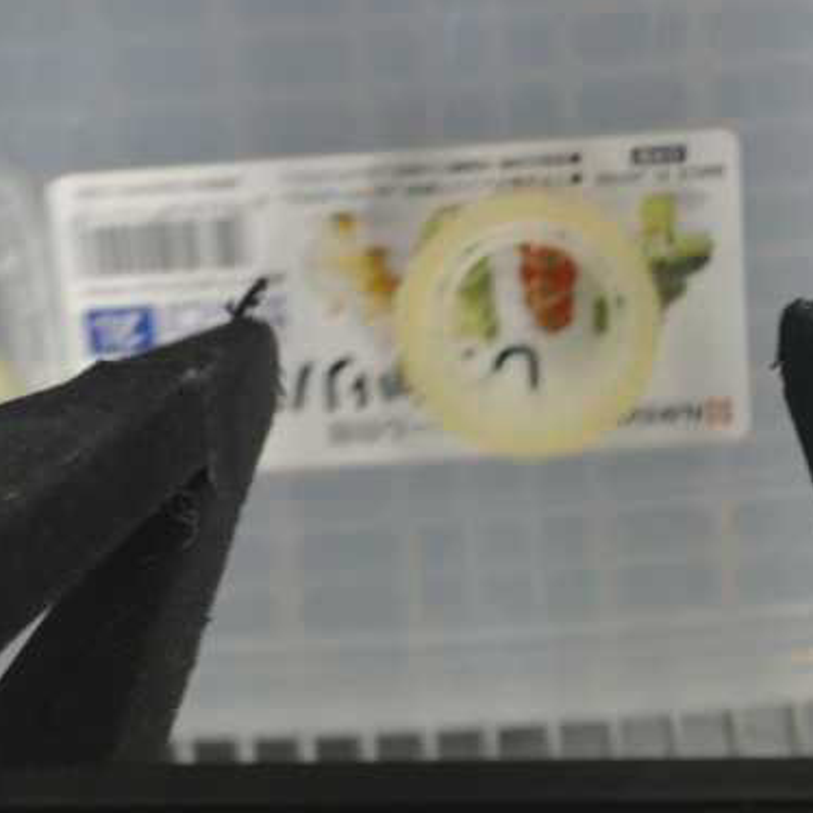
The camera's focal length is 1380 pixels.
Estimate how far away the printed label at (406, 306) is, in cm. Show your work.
Real span ≈ 11.2 cm
Edges: (70, 329), (742, 284)
Apparent span = √((742 - 70)² + (329 - 284)²) = 674 px
Distance = focal length · real span / apparent span = 1380 · 11.2 / 674 = 22.9 cm
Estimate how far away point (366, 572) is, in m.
0.241
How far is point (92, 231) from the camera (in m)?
0.228
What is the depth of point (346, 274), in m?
0.230
